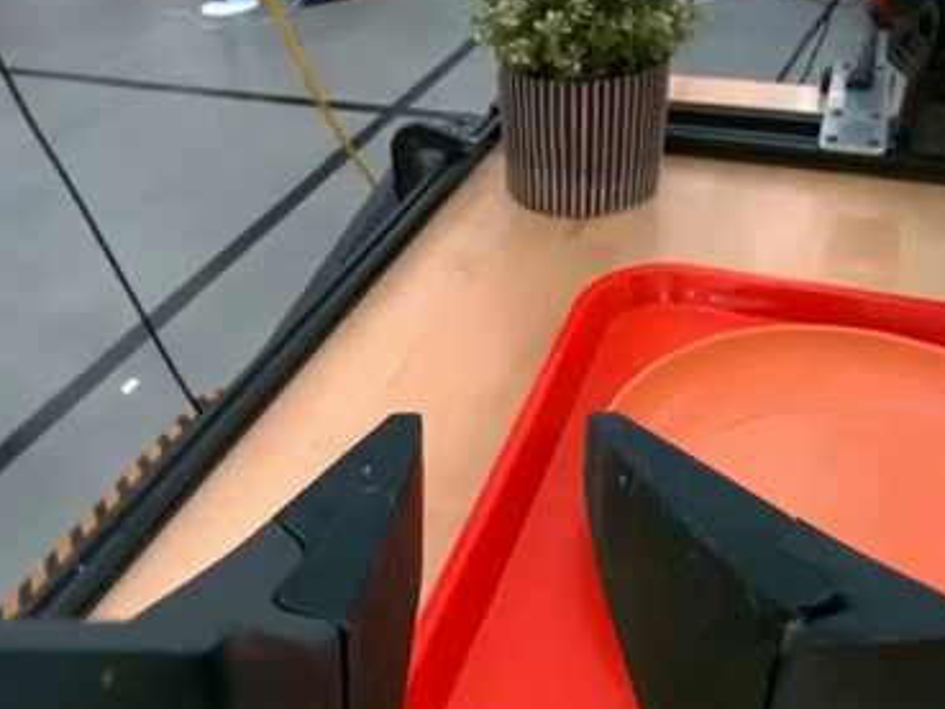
[request] Work out how far left or right the tray at <521, 697> is from the claw. Use cm. Count right as positive.
[reply] 2.7
[request] Along the approach axis, how far is the tray at <521, 697> ahead of the jaws? Use cm.
[reply] 18.5
